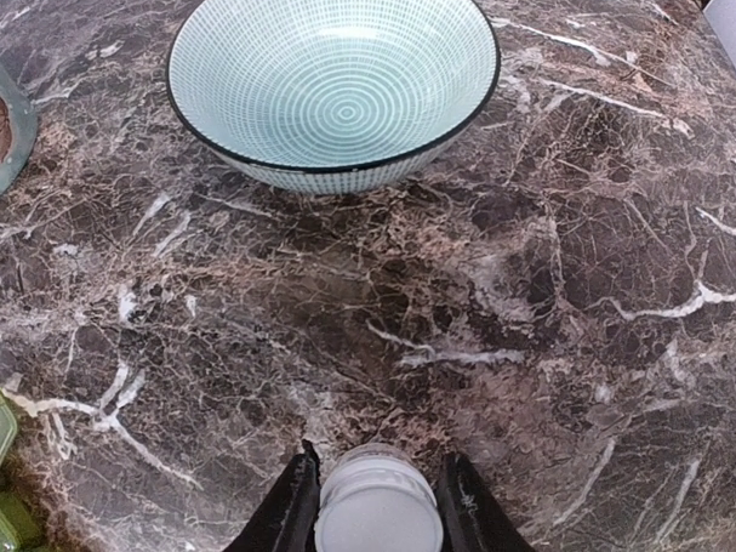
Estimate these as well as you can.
Question: How far is the fingertip position from the white bottle at pixel (378, 502)? Measure in mm. No need to be exact.
Answer: From the fingertips, the distance to the white bottle at pixel (378, 502) comes to 12 mm.

